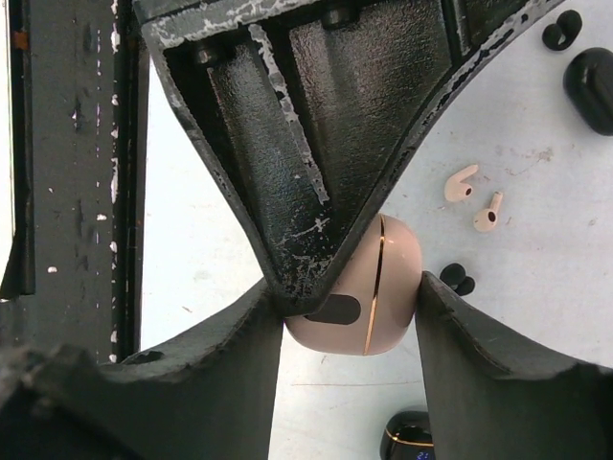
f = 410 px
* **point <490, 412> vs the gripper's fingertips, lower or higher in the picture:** lower
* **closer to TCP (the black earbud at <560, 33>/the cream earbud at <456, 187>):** cream earbud
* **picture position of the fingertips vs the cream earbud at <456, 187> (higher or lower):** lower
